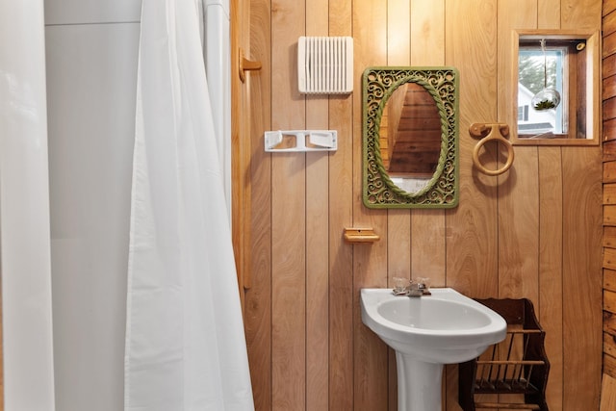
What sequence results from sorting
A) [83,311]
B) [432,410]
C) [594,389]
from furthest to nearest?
[594,389], [432,410], [83,311]

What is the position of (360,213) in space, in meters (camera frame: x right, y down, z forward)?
(0.24, 0.03, 1.55)

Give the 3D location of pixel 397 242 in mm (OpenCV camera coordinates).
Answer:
(403, 165, 1545)

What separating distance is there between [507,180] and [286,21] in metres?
1.23

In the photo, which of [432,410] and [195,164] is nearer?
[195,164]

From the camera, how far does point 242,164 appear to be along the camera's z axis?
143 centimetres

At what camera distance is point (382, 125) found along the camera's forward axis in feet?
5.02

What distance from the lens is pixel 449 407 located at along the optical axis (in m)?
1.54

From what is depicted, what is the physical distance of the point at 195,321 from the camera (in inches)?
24.7

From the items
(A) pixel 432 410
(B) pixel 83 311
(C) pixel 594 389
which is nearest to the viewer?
(B) pixel 83 311

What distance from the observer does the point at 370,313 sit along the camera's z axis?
50.8 inches

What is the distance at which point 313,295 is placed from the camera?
1.55 m

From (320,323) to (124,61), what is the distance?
1292 mm

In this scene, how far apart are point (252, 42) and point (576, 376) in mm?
2098

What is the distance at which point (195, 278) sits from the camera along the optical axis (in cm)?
64

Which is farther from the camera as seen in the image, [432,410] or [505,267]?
[505,267]

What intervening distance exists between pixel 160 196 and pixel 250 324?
112 centimetres

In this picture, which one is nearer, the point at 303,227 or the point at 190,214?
the point at 190,214

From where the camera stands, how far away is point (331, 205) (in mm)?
1550

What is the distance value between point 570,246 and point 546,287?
215 mm

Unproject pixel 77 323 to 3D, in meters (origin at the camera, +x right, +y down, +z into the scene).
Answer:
(-0.36, 0.19, 0.54)

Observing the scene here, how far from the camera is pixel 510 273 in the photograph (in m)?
1.55

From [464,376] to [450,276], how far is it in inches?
16.4
